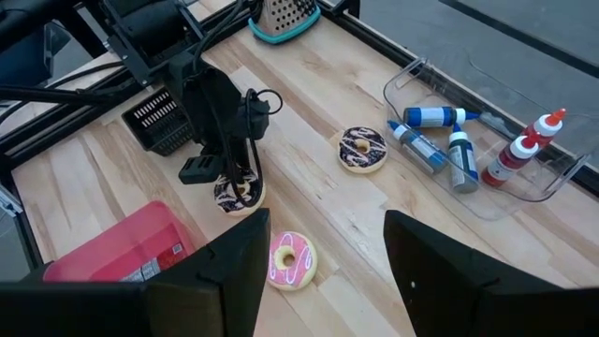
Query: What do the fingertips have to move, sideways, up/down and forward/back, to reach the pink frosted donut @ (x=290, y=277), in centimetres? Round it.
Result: 2 cm to the left, 23 cm down, 24 cm forward
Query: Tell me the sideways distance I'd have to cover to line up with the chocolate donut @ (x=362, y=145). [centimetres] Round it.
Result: 9 cm to the right
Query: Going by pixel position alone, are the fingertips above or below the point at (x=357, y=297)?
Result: Above
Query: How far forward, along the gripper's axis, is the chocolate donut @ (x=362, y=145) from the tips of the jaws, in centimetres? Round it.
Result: Roughly 40 cm
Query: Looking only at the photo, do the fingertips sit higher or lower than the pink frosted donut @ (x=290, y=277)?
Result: Higher
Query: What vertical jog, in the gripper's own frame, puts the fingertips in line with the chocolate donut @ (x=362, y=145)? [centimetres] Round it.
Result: 9 cm down
